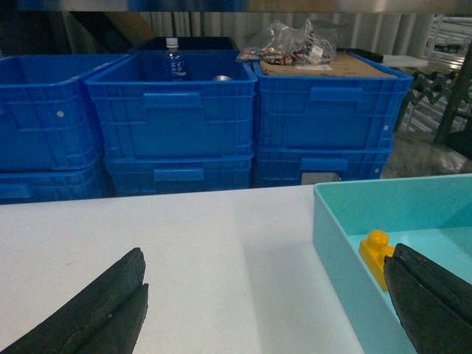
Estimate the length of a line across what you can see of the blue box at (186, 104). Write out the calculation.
Physical span ~ 29.3 cm
Edges: (96, 106), (252, 103)
Apparent span = sqrt((252 - 96)**2 + (106 - 103)**2) = 156 px
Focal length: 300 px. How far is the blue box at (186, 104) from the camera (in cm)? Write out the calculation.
Depth = focal length * physical span / apparent span = 300 * 29.3 / 156 = 56.3 cm
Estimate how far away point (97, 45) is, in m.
1.324
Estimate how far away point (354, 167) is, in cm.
69.2
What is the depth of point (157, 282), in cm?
40.7
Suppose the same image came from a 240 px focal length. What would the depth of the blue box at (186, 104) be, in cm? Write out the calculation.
Depth = focal length * physical span / apparent span = 240 * 29.3 / 156 = 45.1 cm
